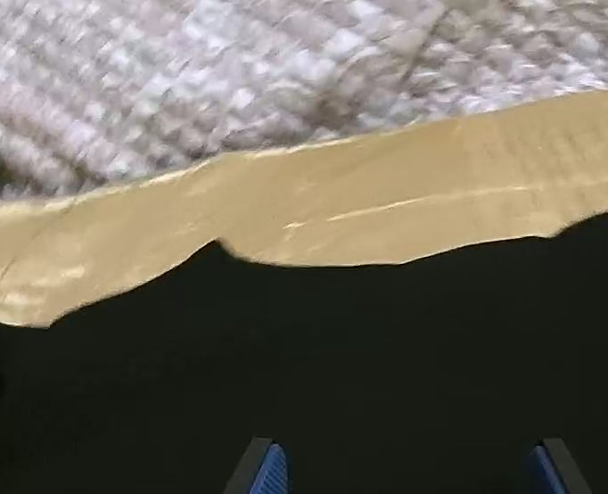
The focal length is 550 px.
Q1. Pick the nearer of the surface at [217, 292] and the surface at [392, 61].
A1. surface at [217, 292]

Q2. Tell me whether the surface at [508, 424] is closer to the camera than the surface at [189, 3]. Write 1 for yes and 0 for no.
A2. 1

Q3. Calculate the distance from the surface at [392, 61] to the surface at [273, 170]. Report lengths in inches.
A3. 6.3

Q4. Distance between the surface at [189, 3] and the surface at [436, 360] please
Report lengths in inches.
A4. 20.6

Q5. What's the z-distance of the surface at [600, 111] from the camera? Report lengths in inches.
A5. 15.3

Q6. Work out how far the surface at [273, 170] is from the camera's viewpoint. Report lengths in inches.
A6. 19.2

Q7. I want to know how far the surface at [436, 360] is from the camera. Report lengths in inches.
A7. 7.5

